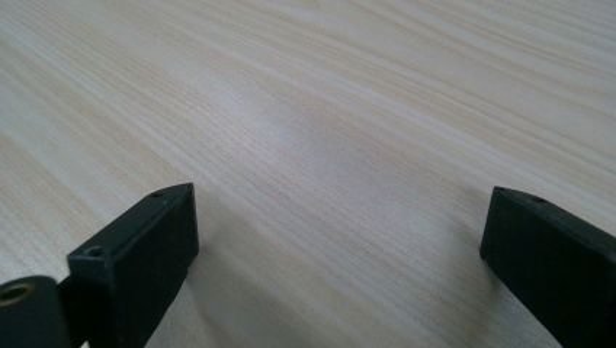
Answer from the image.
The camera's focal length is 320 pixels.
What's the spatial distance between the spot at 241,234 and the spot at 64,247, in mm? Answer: roughly 57 mm
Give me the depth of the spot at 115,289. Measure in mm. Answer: roughly 53 mm
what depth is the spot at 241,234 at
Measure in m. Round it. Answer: roughly 0.10 m
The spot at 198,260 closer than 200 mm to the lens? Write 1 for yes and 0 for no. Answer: 1
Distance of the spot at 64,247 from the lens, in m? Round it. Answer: roughly 0.10 m
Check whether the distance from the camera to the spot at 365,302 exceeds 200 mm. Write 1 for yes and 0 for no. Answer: 0
